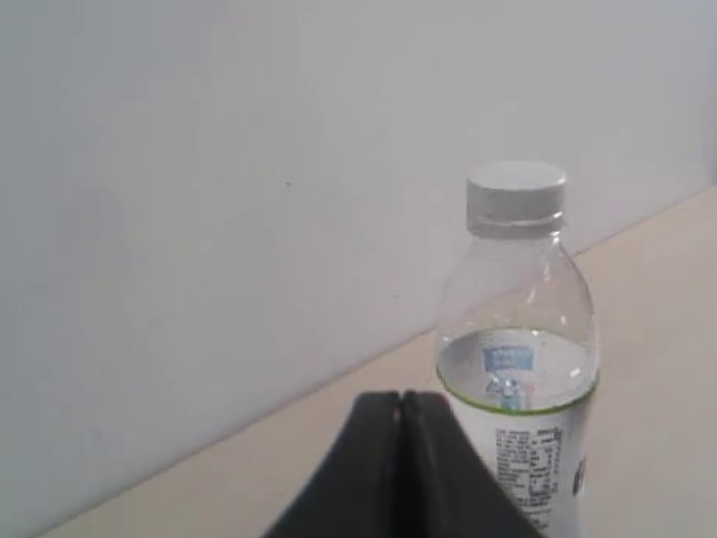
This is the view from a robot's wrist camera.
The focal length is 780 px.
> What is the Euclidean distance between the spot at pixel x=524, y=191 and the spot at pixel x=195, y=429?
A. 22 cm
B. 33 cm
C. 14 cm
B.
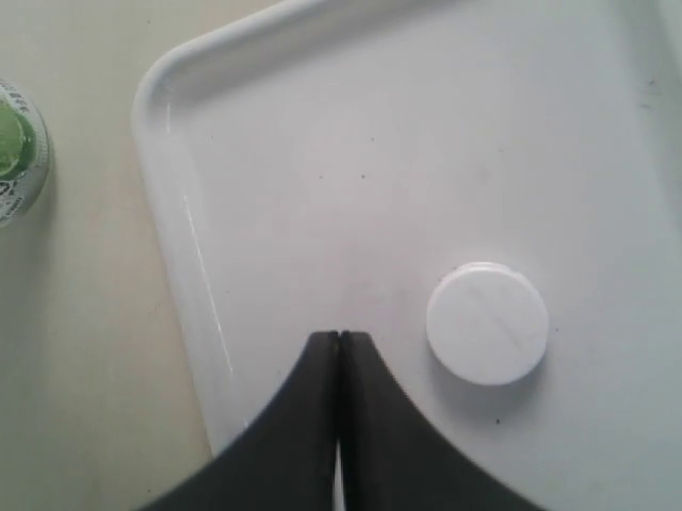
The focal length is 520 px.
> What is the Euclidean distance between the spot at pixel x=135, y=84 and the spot at pixel x=287, y=278?
A. 6 cm
B. 10 cm
C. 18 cm
D. 3 cm
B.
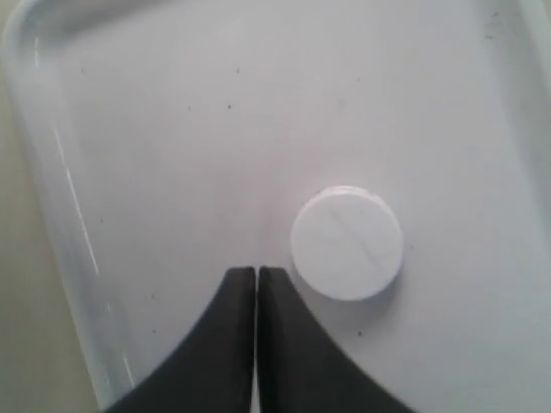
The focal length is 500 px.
> What is the Euclidean distance between the spot at pixel x=286, y=254 and the spot at pixel x=373, y=210, in centimetres? A rough figure will do.
4 cm
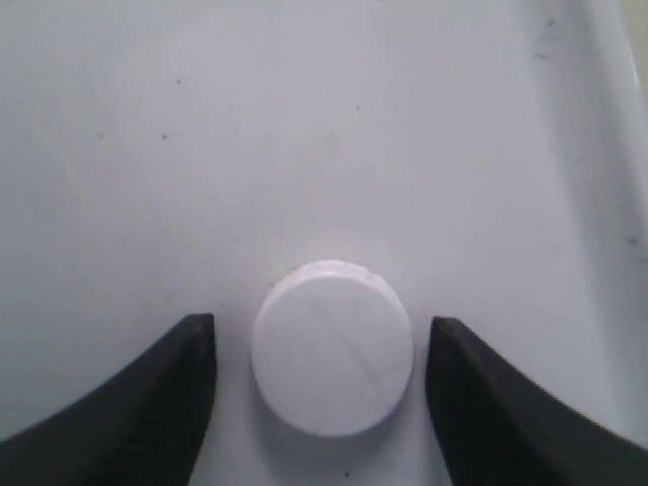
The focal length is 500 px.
> What is the Euclidean distance between the spot at pixel x=319, y=295 and the spot at pixel x=407, y=393?
A. 4 cm
B. 1 cm
C. 2 cm
A.
